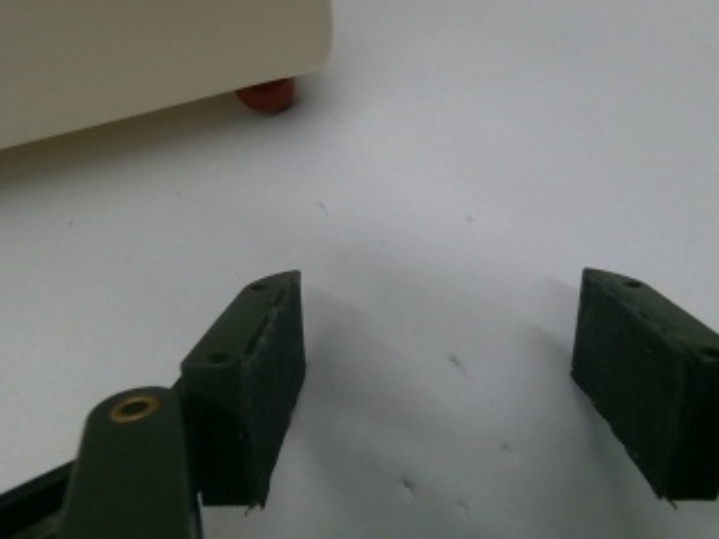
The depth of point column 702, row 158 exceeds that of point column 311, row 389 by 0.026 meters.
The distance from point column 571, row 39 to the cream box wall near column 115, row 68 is 0.138 meters.
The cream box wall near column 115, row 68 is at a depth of 0.117 meters.
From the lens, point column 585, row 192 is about 0.126 meters away.
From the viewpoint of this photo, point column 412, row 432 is 0.098 meters away.
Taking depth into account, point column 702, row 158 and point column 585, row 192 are 0.038 meters apart.
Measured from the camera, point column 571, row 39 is 0.158 meters away.
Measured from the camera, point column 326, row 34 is 0.128 meters away.
